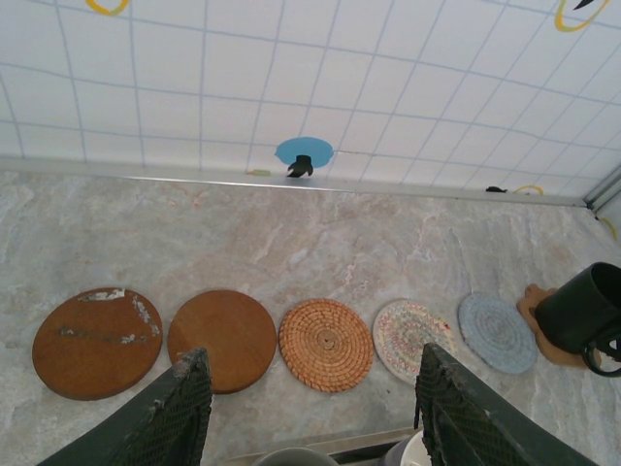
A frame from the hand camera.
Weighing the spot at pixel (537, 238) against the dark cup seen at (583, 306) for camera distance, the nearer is the dark cup seen at (583, 306).
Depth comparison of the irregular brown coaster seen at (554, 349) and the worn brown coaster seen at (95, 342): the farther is the irregular brown coaster.
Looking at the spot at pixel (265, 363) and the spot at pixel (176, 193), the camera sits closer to the spot at pixel (265, 363).
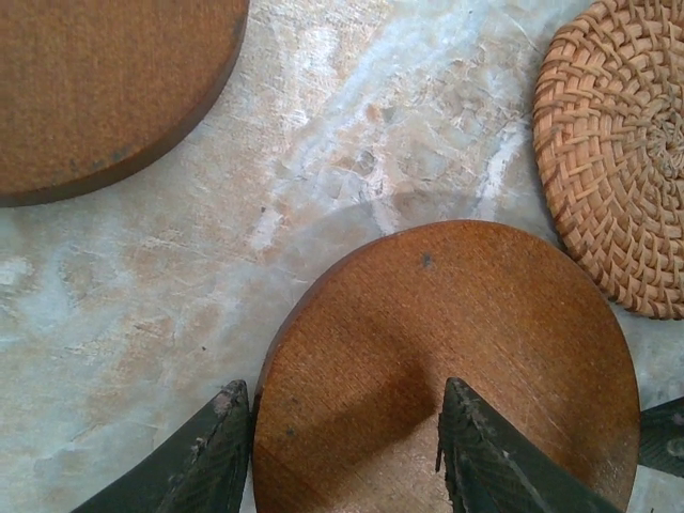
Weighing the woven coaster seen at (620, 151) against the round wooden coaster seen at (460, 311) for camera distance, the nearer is the round wooden coaster.
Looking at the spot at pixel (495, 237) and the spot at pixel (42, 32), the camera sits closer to the spot at pixel (42, 32).
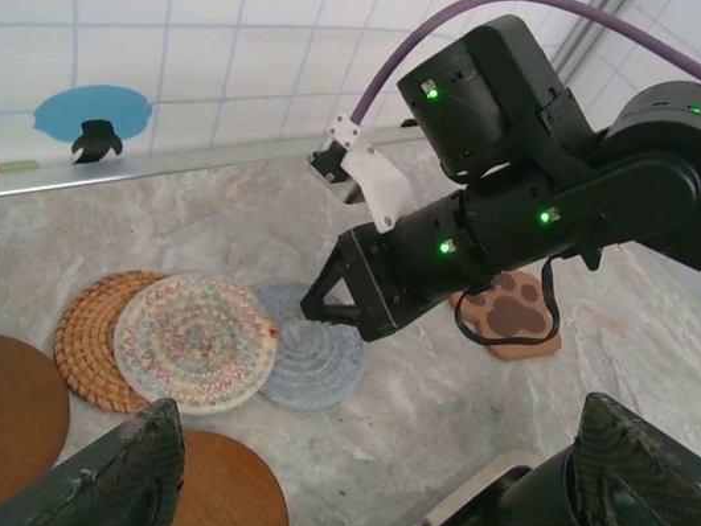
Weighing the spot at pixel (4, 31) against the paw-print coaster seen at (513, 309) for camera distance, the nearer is the spot at pixel (4, 31).
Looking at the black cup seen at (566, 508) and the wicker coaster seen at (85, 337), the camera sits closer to the black cup.
